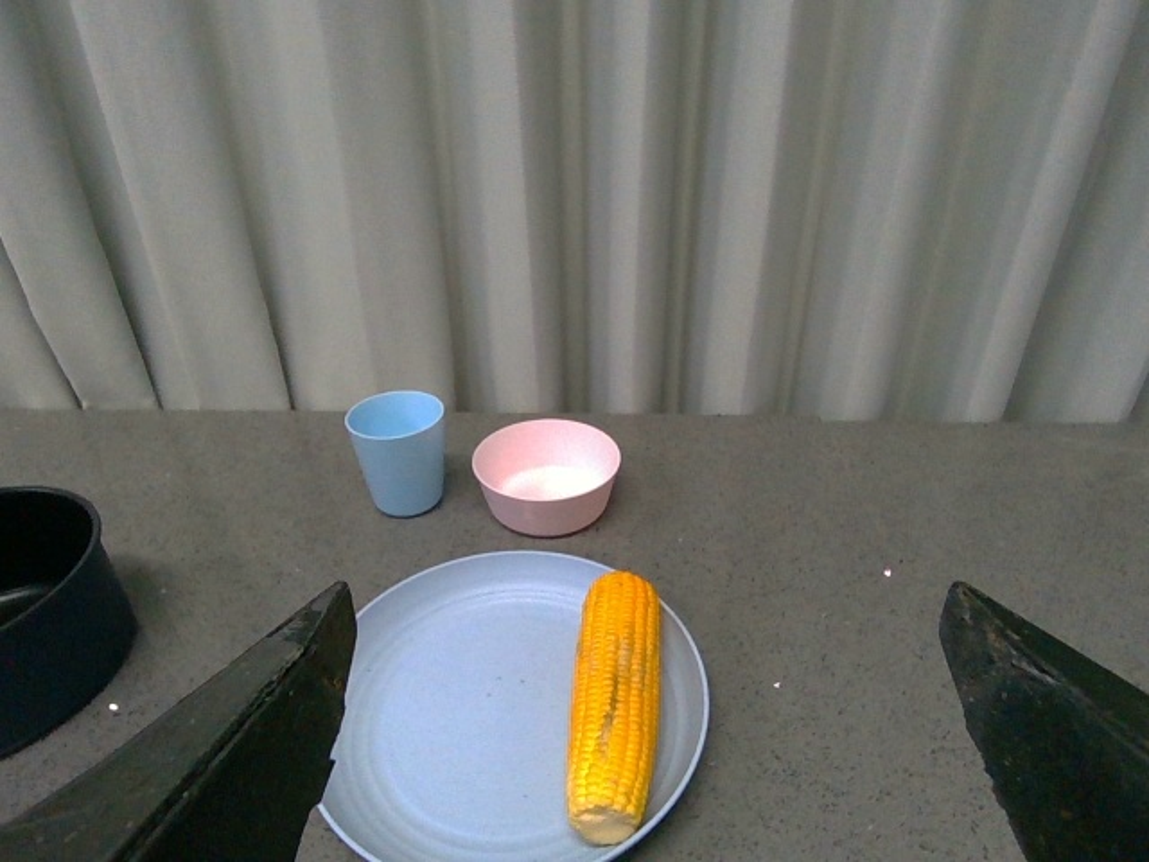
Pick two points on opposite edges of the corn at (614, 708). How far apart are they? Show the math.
Actual size ≈ 4.7 cm
Edges: (571, 707), (659, 711)
Size in pixels = √((659 - 571)² + (711 - 707)²) = 88 px
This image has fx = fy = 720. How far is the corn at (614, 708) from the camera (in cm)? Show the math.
Depth = focal length · actual size / size in pixels = 720 · 4.7 / 88 = 38.5 cm
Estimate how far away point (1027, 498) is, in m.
0.61
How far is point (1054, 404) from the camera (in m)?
0.73
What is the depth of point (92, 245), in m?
0.68
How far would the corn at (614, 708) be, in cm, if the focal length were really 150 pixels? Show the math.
Depth = focal length · actual size / size in pixels = 150 · 4.7 / 88 = 8.0 cm
